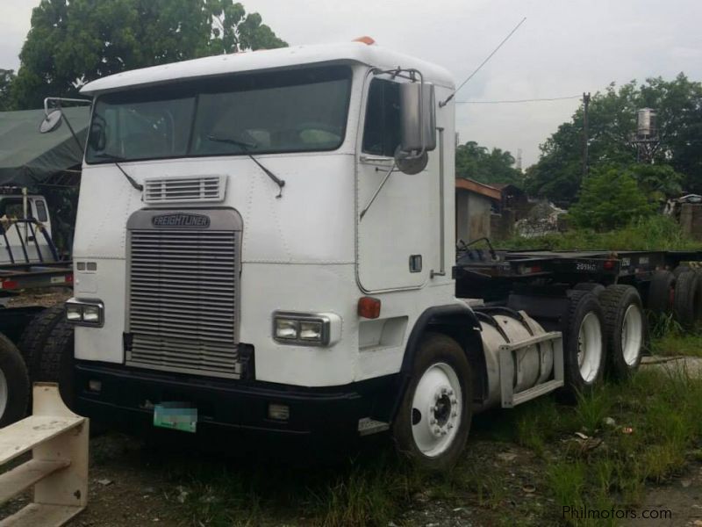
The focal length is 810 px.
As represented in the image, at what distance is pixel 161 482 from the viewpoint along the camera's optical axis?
5.44 meters

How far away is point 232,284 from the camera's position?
4.77m

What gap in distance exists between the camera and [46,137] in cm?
1291

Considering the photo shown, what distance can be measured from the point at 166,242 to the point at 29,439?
1397 mm

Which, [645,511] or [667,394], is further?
[667,394]

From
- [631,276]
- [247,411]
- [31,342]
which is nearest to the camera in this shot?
[247,411]

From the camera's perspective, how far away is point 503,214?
27.9 meters

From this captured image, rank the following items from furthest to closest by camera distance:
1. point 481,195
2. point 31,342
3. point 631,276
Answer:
point 481,195 → point 631,276 → point 31,342

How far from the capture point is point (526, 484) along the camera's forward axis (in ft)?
17.8

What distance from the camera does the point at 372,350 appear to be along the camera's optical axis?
4824 millimetres

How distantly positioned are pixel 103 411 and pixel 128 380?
34cm

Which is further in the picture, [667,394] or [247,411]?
[667,394]

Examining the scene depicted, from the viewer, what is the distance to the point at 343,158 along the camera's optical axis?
4.65 meters

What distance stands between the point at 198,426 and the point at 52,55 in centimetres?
2037

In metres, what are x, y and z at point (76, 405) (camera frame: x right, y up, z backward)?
(-1.83, -0.95, -5.43)

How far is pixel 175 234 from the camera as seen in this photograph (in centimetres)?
496

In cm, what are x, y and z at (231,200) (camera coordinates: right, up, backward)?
(-72, 38, -488)

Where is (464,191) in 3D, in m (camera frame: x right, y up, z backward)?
(1.64, 1.04, -11.72)

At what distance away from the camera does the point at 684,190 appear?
48.9 m

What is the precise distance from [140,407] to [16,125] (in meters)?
10.8

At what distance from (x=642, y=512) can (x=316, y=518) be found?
6.51ft

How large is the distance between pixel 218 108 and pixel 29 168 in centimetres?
793
